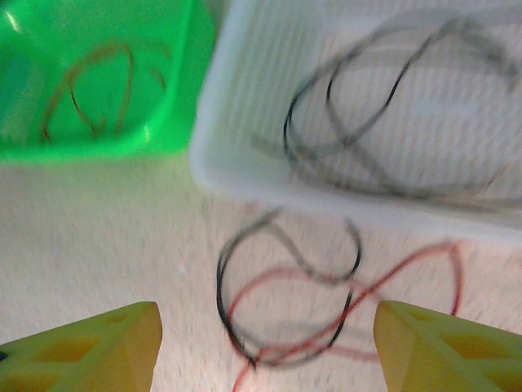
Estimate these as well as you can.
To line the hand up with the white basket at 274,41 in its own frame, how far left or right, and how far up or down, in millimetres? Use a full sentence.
Aligning the claw with the white basket at 274,41 in the tool frame takes 9 millimetres right and 73 millimetres up.
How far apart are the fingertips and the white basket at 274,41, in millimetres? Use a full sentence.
The white basket at 274,41 is located 276 millimetres from the end effector's fingertips.
